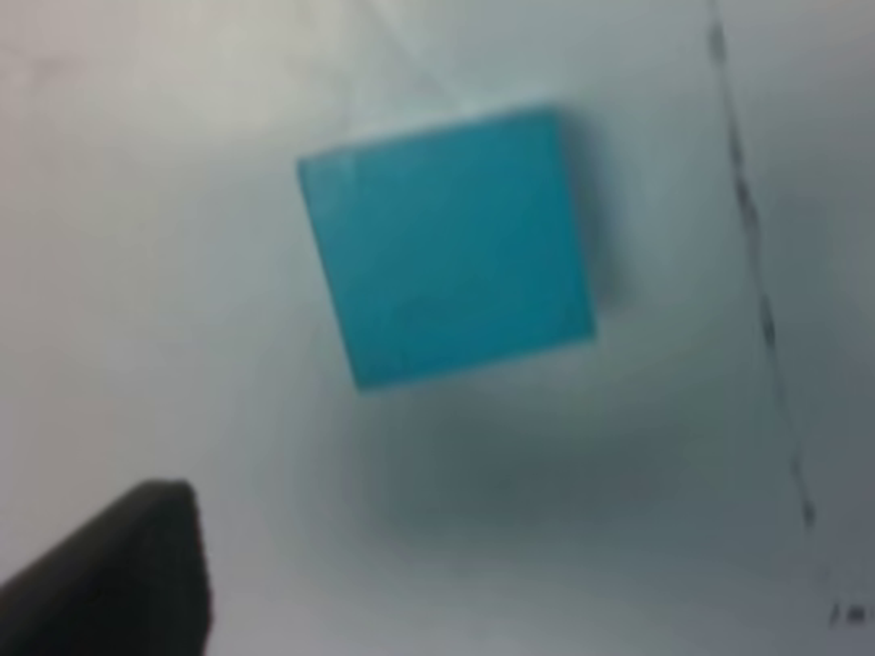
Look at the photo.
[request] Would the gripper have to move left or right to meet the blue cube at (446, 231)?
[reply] Confirmed: left.
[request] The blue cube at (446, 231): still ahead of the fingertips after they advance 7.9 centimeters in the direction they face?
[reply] no
